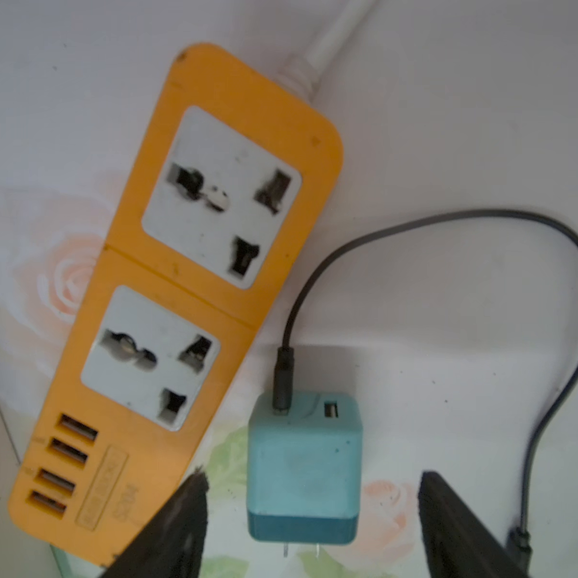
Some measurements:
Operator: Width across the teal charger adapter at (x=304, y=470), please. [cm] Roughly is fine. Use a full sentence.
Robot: The width across the teal charger adapter at (x=304, y=470) works out to 4 centimeters.
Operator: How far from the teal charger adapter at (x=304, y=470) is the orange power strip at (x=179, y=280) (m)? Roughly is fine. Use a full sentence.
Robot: The direct distance between the orange power strip at (x=179, y=280) and the teal charger adapter at (x=304, y=470) works out to 0.07 meters.
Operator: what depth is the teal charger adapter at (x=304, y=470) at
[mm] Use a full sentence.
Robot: Seen from the camera, the teal charger adapter at (x=304, y=470) lies at a depth of 110 millimeters.
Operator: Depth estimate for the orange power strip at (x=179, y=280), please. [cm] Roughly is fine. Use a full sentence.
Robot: The orange power strip at (x=179, y=280) sits 9 centimeters from the camera.
